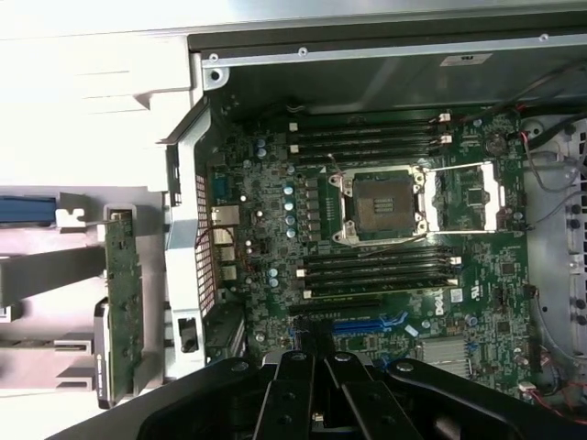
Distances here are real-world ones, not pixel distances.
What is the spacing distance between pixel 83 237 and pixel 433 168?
1.162ft

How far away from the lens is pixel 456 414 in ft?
0.28

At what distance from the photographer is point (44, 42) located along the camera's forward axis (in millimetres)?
361

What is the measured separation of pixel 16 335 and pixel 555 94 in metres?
0.56

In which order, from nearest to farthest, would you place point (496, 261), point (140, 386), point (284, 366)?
point (284, 366)
point (140, 386)
point (496, 261)

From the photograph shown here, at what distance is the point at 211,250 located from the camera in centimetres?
31.4

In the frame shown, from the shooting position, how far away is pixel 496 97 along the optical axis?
0.33 meters

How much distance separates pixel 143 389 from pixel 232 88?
286mm

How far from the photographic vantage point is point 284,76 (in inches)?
9.07

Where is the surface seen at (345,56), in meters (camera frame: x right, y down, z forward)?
(0.030, -0.095, 0.202)

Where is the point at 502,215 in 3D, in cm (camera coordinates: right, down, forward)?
(18.2, -0.7, 31.1)

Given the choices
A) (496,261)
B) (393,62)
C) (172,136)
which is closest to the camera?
(172,136)

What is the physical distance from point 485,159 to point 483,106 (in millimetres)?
52

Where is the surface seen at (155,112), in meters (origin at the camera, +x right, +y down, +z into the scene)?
(-0.078, -0.063, 0.203)

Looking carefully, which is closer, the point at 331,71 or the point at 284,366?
the point at 284,366

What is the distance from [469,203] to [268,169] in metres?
0.20

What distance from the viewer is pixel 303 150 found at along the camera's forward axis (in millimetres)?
345

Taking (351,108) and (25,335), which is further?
(25,335)

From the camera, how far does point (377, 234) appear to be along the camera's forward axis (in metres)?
0.35

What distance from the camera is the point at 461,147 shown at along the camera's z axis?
0.35 metres

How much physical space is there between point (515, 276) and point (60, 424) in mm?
489

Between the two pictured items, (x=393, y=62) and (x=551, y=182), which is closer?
(x=393, y=62)

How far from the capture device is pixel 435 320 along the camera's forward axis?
0.36 meters
